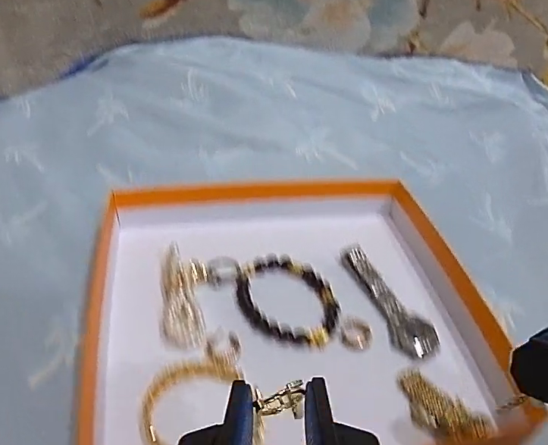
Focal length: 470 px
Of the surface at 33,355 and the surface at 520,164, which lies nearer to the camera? The surface at 33,355
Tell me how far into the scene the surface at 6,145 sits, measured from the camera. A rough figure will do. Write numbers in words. Thirty-seven centimetres
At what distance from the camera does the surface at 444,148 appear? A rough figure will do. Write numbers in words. Forty-two centimetres
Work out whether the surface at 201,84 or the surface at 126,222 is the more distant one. The surface at 201,84
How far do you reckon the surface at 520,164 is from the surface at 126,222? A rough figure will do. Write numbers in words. Thirty-six centimetres
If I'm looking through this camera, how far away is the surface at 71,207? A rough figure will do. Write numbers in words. Thirty-three centimetres
